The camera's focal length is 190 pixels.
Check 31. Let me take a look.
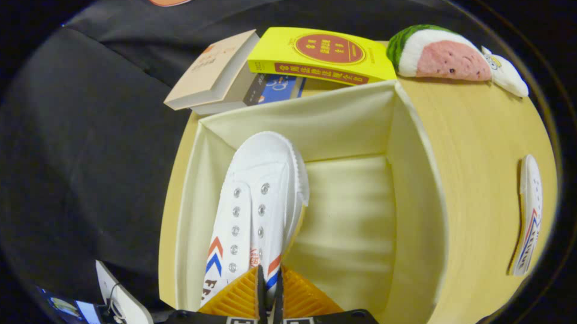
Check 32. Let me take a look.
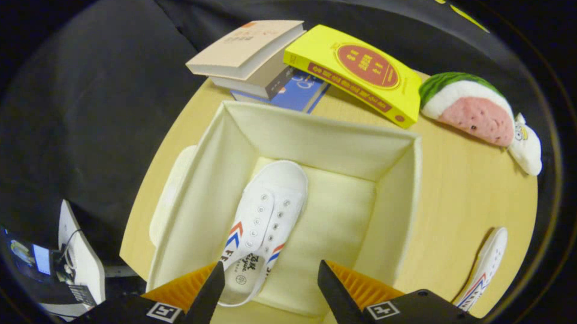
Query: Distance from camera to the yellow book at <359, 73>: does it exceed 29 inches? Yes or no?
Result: no
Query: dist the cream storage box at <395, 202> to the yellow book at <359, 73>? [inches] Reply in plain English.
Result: Between the cream storage box at <395, 202> and the yellow book at <359, 73>, the distance is 10.5 inches.
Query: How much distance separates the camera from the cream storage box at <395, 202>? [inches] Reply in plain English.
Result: From the viewpoint of this photo, the cream storage box at <395, 202> is 6.5 inches away.
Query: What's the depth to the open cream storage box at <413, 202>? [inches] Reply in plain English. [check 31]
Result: Measured from the camera, the open cream storage box at <413, 202> is 5.4 inches away.
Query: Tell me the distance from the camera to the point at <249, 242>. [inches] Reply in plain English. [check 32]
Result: The point at <249, 242> sits 9.3 inches from the camera.
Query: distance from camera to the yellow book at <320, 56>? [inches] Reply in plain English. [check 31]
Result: The scene depth at the yellow book at <320, 56> is 11.6 inches.
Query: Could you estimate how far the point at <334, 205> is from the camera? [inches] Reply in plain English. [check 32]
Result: The point at <334, 205> lies at roughly 10.9 inches from the camera.
